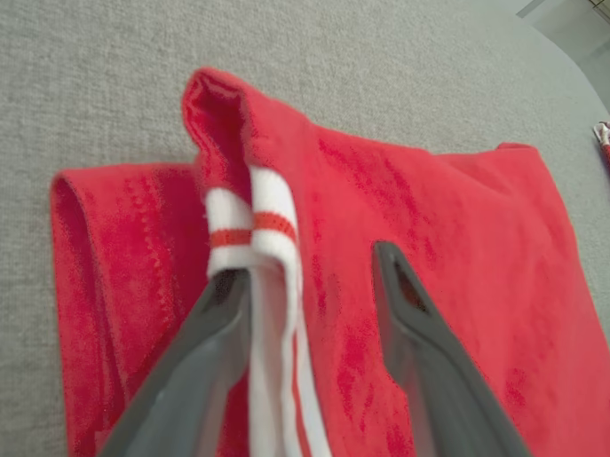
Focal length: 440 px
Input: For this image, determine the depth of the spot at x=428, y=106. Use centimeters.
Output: 22.2 cm
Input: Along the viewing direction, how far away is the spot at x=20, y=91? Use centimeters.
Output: 10.7 cm
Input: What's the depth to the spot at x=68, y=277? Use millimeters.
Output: 99 mm
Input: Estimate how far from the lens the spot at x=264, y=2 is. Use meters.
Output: 0.176 m
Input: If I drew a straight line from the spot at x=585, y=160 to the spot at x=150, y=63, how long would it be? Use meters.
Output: 0.353 m
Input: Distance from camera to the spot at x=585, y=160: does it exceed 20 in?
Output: No
